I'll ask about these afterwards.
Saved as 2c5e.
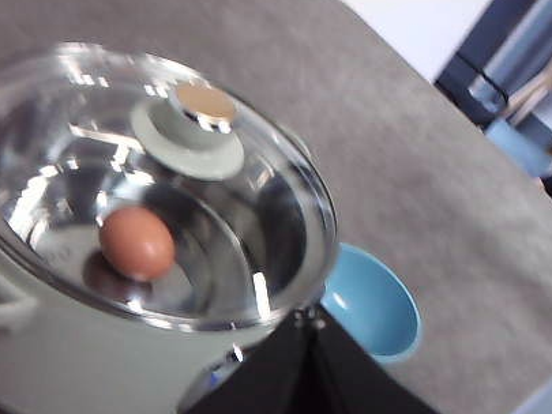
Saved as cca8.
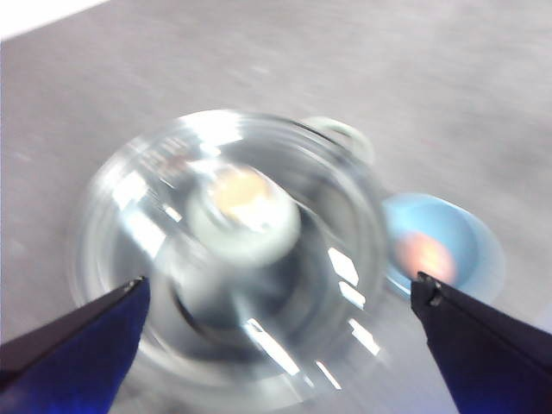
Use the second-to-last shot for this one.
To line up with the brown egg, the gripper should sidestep left.
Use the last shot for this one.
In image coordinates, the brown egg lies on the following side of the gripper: right.
